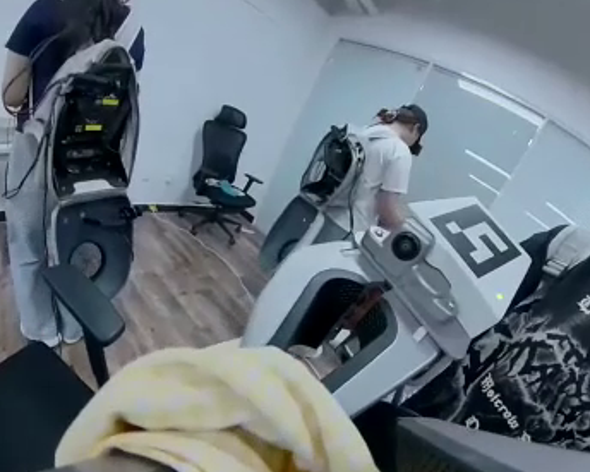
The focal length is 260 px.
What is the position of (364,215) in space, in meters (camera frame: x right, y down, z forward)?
(0.320, -0.103, 1.193)

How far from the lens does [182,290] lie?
1.687 m

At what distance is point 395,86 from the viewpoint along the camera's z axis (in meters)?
2.282

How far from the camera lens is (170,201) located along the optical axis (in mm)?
2593

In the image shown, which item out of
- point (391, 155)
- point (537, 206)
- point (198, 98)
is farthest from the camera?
point (198, 98)

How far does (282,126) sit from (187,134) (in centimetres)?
107.9

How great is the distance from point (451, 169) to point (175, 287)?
2343 mm

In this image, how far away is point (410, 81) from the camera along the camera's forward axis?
2.189 metres

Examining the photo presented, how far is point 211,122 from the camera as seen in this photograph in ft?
8.081

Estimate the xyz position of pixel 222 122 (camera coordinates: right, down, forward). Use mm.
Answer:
(-712, -1116, 2530)

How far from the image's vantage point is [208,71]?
2227 mm

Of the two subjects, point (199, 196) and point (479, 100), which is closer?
point (479, 100)

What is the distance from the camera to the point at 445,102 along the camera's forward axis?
2.016 m

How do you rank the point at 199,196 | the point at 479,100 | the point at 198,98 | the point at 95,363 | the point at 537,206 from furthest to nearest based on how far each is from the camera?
the point at 199,196 → the point at 198,98 → the point at 479,100 → the point at 537,206 → the point at 95,363

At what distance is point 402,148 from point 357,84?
1813 millimetres

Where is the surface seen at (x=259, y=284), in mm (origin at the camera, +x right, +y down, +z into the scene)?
(-290, 382, 2079)

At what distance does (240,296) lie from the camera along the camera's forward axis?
186.2cm

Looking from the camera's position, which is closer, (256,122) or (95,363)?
(95,363)

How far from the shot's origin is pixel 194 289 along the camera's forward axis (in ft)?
5.744

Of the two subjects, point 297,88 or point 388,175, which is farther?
point 297,88

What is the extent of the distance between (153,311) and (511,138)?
2878mm

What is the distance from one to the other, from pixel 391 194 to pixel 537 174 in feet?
4.986

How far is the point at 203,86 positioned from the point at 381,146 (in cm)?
192.3
